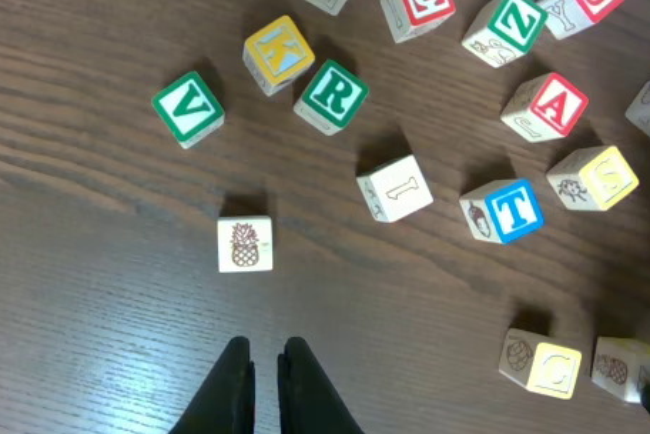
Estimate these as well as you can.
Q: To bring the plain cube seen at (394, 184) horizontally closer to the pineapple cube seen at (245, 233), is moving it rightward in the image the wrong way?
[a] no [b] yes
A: b
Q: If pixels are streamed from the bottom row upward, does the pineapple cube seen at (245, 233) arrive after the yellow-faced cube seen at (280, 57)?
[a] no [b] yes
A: a
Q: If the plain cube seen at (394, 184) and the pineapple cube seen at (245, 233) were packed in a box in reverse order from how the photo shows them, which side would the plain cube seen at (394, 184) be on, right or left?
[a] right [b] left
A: b
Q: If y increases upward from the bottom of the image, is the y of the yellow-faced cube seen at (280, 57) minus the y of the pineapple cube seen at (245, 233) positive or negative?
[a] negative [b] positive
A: b
